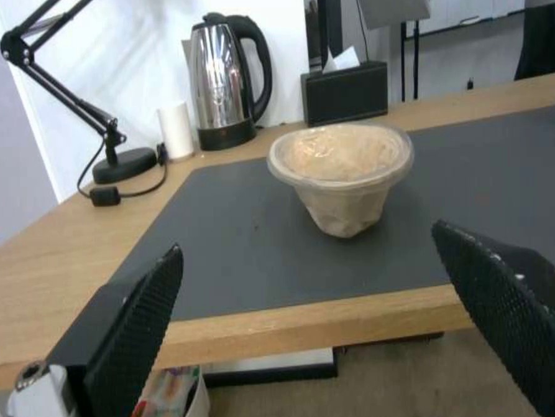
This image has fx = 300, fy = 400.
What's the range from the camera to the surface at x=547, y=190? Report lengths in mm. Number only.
333
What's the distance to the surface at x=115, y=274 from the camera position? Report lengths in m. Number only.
0.344
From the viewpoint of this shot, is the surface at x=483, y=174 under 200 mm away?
Nope.
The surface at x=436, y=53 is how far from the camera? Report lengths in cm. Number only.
261.7
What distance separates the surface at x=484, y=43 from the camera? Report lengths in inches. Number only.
100.0
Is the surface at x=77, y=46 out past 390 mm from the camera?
Yep.
